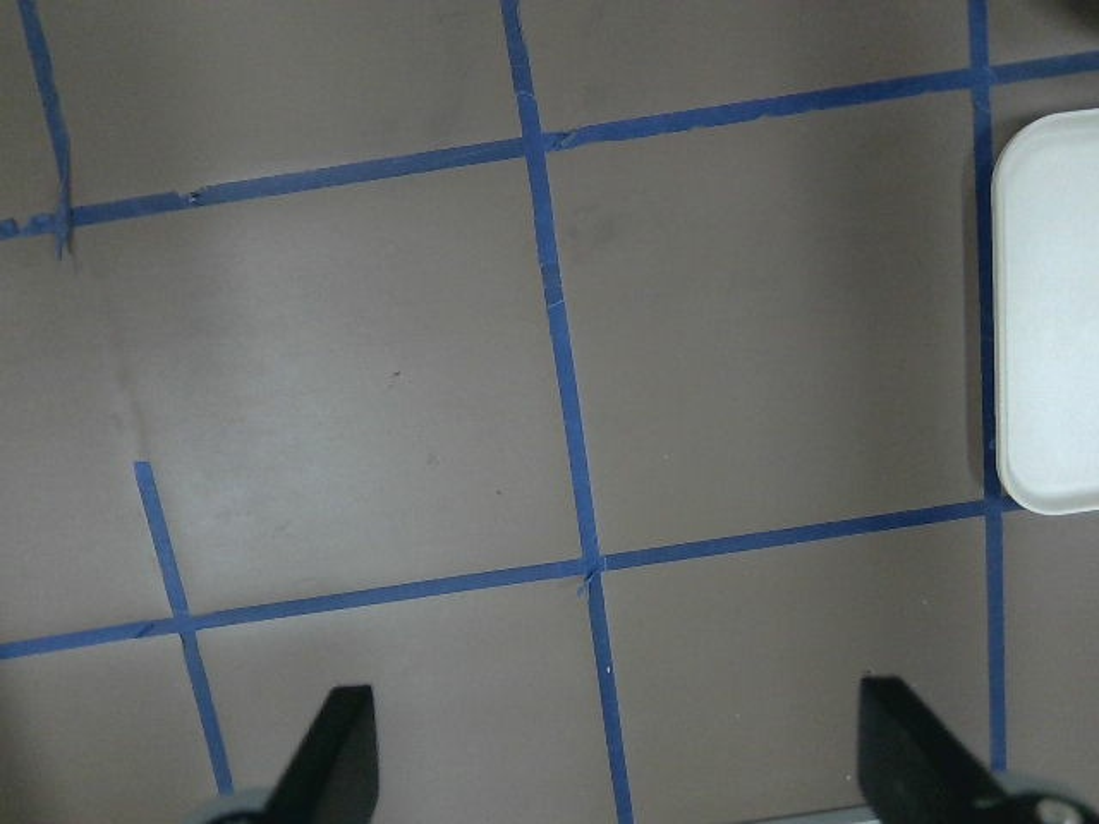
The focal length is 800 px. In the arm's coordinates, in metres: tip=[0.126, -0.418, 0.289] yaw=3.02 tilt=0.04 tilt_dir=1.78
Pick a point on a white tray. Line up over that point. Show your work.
White tray: at (1048, 170)
Where the gripper would land: (568, 434)
Gap right in the picture ≈ 0.262 m
Gap up in the picture ≈ 0.140 m
Picture right, in the arm's axes = (cos(yaw), sin(yaw)) = (cos(3.02), sin(3.02)) = (-0.993, 0.121)
Picture up, in the arm's axes = (-sin(yaw), cos(yaw)) = (-0.121, -0.993)
Move = gap right · picture right + gap up · picture up = 0.262 · (-0.993, 0.121) + 0.140 · (-0.121, -0.993) = (-0.277, -0.107) m
Target = tip + move = (0.126, -0.418) + (-0.277, -0.107) = (-0.151, -0.525) m
Length of the move = √((-0.277)² + (-0.107)²) = 0.297 m
Lined up before moving (within 0.02 m)? 0.297 ≥ 0.02, so no
